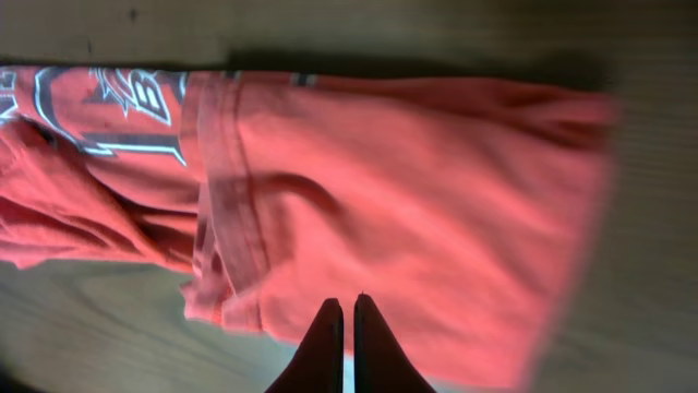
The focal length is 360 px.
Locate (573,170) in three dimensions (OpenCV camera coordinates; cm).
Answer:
(10.2, -1.1, 15.7)

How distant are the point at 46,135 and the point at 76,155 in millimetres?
21

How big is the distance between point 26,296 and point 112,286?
0.104 meters

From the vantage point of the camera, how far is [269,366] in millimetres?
257

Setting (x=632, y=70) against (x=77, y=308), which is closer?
(x=632, y=70)

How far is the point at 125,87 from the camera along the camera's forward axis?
0.193 metres

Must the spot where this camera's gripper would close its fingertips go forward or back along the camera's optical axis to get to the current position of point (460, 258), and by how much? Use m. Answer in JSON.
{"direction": "forward", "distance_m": 0.084}

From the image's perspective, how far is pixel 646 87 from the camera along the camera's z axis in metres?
0.144

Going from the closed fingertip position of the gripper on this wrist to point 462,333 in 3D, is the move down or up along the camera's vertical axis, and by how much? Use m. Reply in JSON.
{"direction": "down", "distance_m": 0.043}

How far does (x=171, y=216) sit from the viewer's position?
0.213 meters

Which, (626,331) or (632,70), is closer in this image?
(632,70)

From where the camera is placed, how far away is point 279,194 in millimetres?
173

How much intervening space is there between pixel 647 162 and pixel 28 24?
0.334 metres

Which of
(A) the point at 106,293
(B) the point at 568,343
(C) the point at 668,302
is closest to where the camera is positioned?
(C) the point at 668,302

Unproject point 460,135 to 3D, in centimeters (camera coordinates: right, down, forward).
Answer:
(5.0, -2.6, 15.4)

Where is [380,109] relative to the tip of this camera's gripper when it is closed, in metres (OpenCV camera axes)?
(0.015, -0.071, 0.057)

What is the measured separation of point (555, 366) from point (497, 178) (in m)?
0.123

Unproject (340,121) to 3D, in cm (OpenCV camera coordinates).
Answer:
(-0.2, -3.2, 15.5)

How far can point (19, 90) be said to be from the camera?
0.682ft

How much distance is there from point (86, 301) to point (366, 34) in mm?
300

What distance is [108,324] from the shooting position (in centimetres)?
28.9

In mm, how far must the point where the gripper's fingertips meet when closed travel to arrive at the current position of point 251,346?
189

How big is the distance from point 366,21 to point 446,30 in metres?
0.036

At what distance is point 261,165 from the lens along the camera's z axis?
0.167m

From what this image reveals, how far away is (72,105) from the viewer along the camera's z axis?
20.5 cm

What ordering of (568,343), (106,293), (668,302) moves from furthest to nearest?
(106,293) → (568,343) → (668,302)

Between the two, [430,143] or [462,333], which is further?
[462,333]
